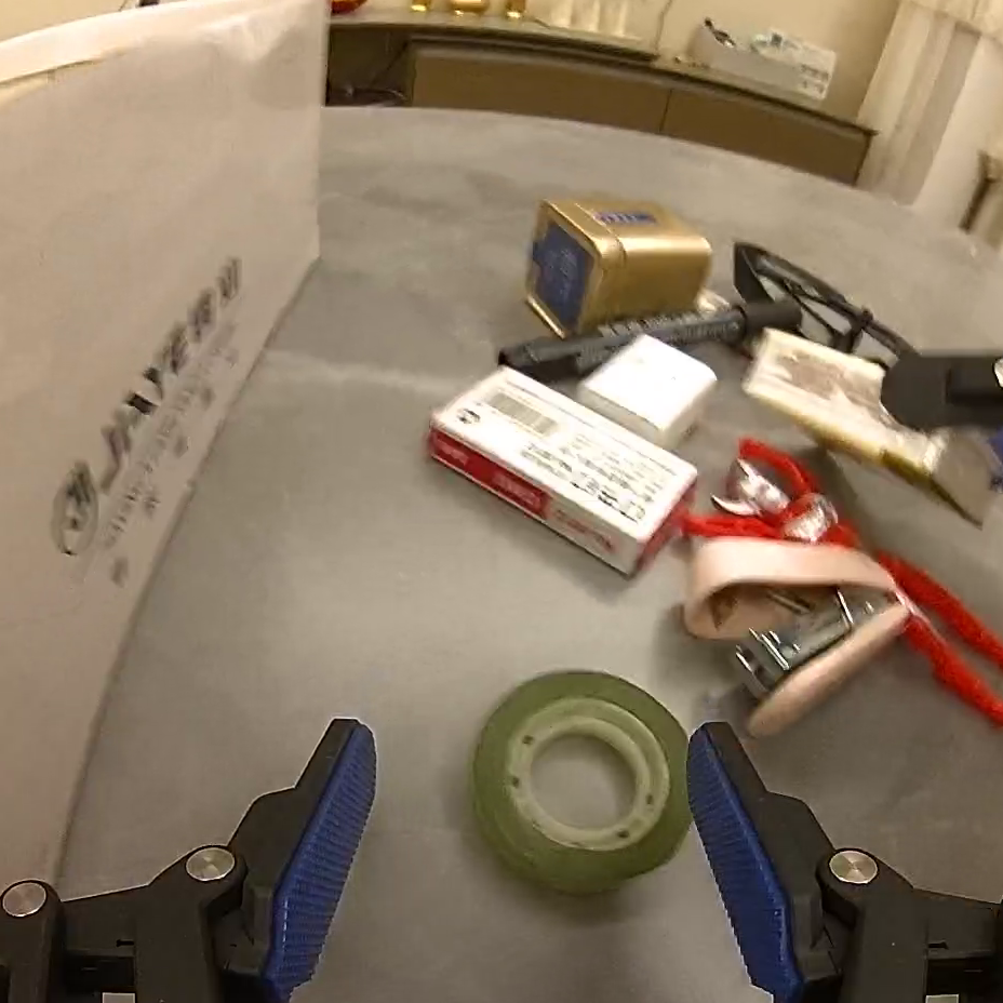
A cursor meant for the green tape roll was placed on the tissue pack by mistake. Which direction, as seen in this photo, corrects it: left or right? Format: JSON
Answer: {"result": "left"}
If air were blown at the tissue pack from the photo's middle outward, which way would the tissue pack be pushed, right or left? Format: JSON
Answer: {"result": "right"}
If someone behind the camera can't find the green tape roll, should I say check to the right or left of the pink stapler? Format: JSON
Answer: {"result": "left"}
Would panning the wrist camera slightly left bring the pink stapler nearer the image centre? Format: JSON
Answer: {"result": "no"}
